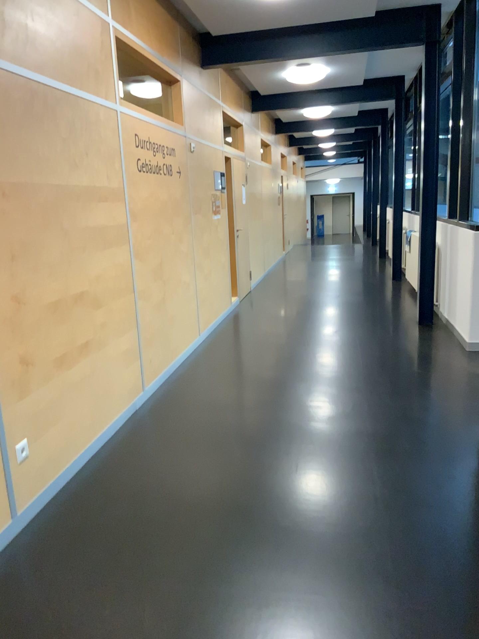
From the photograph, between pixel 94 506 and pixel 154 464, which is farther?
pixel 154 464

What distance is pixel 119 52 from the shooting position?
12.2 ft

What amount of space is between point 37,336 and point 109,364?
2.84ft

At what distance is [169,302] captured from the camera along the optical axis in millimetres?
4570

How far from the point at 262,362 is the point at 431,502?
8.16ft

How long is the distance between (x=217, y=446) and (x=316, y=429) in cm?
64

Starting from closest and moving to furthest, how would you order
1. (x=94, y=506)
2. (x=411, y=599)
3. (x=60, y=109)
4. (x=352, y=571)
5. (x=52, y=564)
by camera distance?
(x=411, y=599)
(x=352, y=571)
(x=52, y=564)
(x=94, y=506)
(x=60, y=109)

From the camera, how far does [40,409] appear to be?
2.58 metres

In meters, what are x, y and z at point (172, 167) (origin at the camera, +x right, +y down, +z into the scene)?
(-0.58, -1.27, 4.66)

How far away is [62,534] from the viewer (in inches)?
94.4

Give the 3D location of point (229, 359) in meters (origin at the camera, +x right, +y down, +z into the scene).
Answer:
(-0.08, 0.44, 4.98)

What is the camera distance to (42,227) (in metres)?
2.61

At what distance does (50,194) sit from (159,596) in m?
1.92

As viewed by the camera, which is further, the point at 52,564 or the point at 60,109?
the point at 60,109

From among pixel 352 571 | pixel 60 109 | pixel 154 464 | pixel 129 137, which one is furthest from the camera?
pixel 129 137

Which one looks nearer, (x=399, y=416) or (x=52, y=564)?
(x=52, y=564)

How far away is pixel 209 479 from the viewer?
2811 mm

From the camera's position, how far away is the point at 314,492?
8.63 ft

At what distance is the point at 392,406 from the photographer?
12.0 feet

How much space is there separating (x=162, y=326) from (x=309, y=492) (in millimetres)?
2169

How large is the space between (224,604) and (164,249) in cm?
298

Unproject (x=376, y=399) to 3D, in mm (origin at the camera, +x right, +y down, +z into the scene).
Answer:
(986, 619, 3789)

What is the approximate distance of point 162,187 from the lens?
4.38 m
